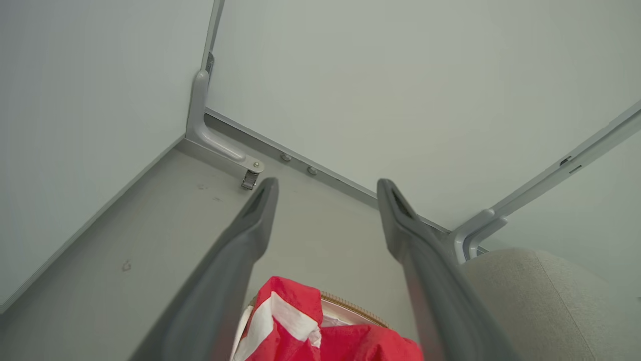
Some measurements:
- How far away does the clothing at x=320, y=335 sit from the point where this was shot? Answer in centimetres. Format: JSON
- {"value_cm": 40.0}
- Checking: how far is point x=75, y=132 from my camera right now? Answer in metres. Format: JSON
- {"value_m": 0.273}
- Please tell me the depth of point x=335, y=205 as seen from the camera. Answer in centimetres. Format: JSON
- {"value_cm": 80.6}
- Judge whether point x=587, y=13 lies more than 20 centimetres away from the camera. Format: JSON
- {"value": true}
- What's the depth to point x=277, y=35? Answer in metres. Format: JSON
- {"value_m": 0.554}
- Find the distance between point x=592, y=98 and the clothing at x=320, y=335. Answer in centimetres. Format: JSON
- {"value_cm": 80.1}
